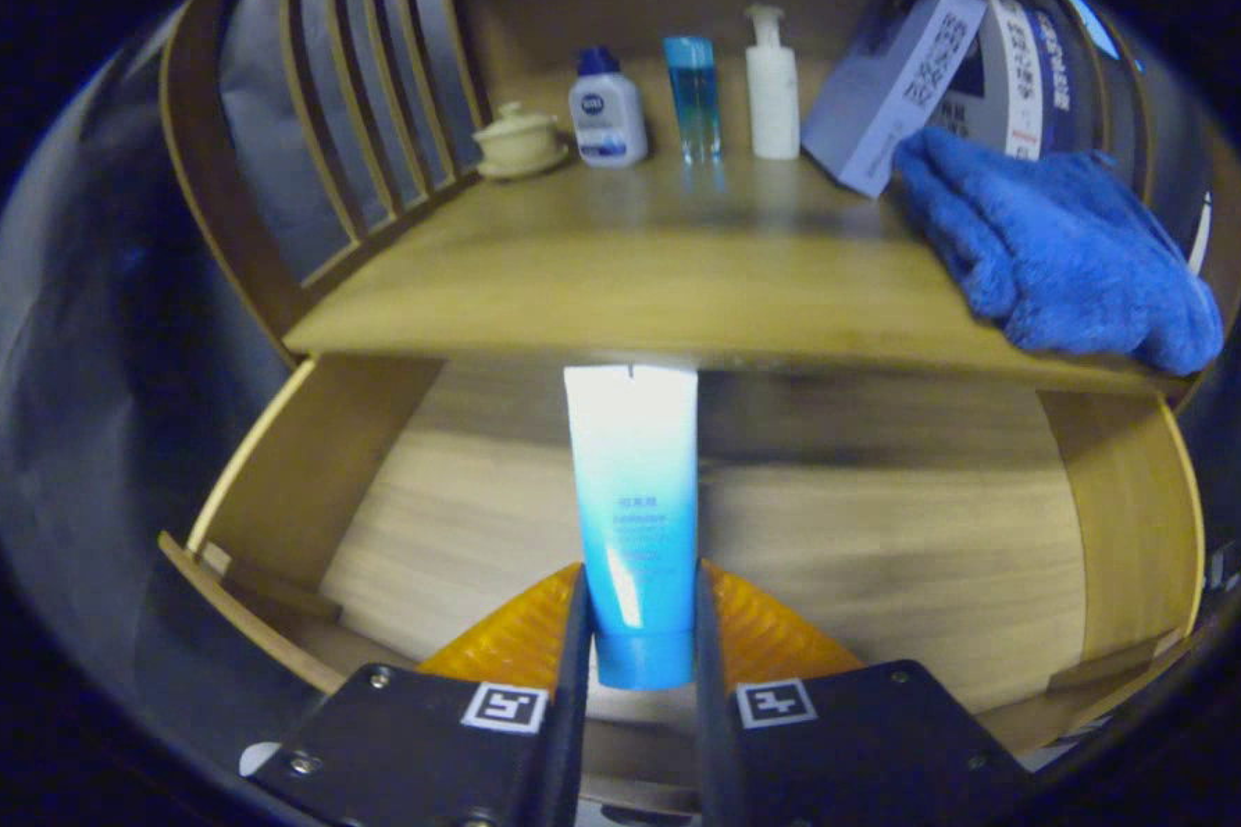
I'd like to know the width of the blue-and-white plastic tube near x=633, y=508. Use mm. 34 millimeters
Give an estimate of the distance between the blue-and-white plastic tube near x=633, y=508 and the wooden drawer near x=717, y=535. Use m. 0.120 meters
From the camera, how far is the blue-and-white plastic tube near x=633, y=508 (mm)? 124 millimeters
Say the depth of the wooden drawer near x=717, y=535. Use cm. 22.7 centimeters
